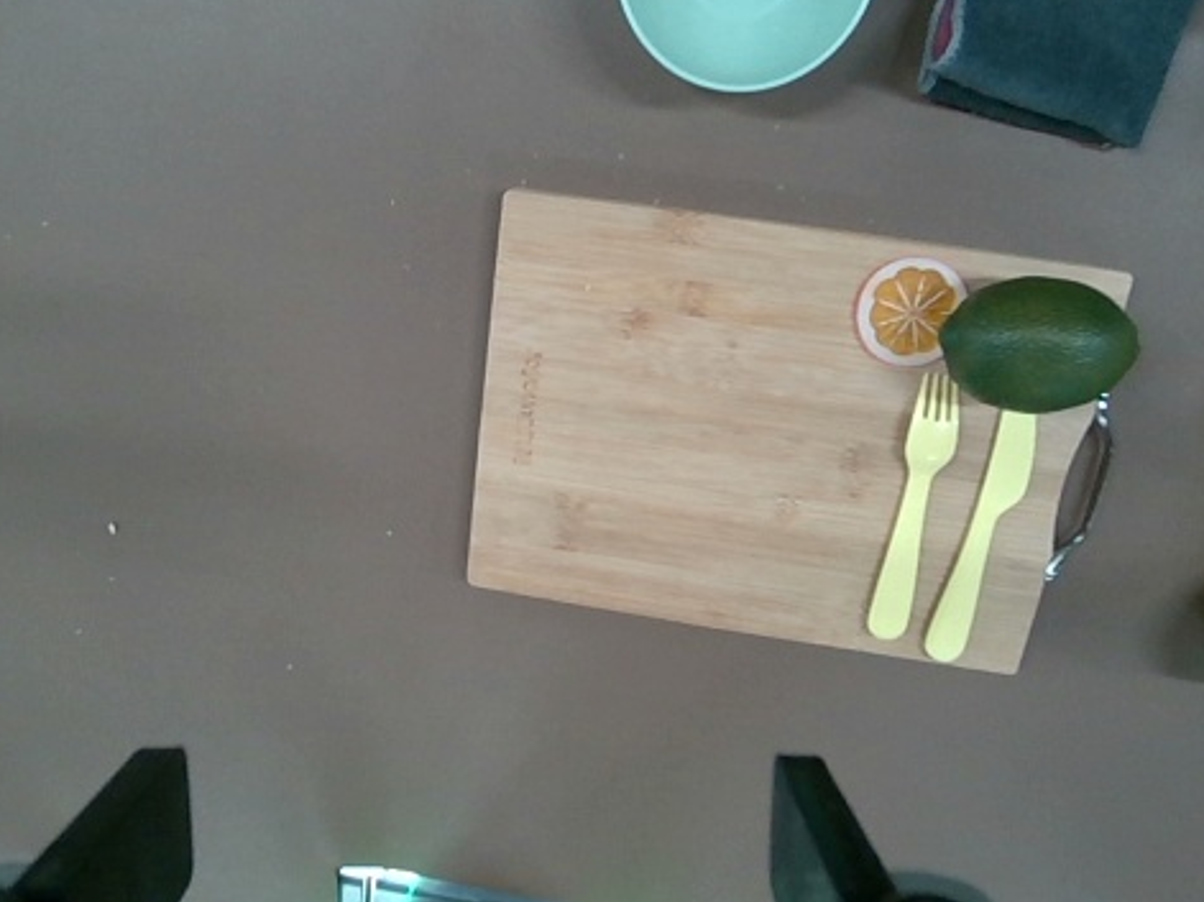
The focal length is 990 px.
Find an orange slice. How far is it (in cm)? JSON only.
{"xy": [911, 297], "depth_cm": 51.3}
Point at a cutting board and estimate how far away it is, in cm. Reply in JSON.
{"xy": [688, 453], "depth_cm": 55.9}
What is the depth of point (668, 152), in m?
0.528
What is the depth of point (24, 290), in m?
0.606
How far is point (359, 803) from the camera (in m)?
0.682
